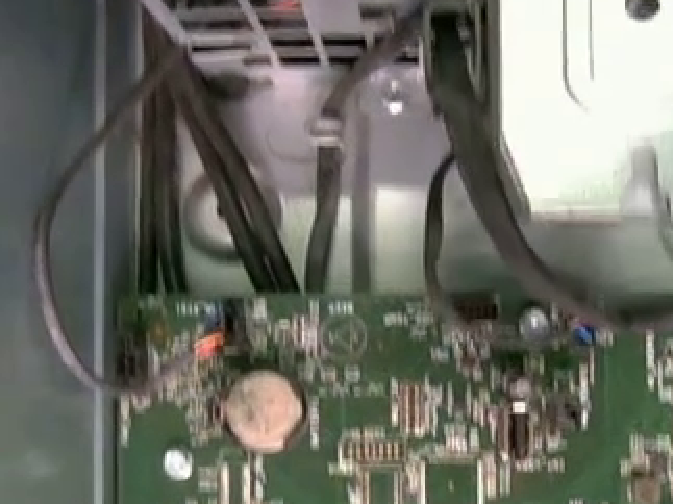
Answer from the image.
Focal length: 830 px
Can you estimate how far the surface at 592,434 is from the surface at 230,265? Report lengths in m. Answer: About 0.111 m.
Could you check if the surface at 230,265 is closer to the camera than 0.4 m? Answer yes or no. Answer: Yes.
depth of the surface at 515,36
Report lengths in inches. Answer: About 5.4 in.
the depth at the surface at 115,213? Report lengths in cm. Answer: About 23.0 cm.
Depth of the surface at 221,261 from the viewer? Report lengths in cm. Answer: About 24.0 cm.
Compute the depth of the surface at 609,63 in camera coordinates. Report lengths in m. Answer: About 0.135 m.
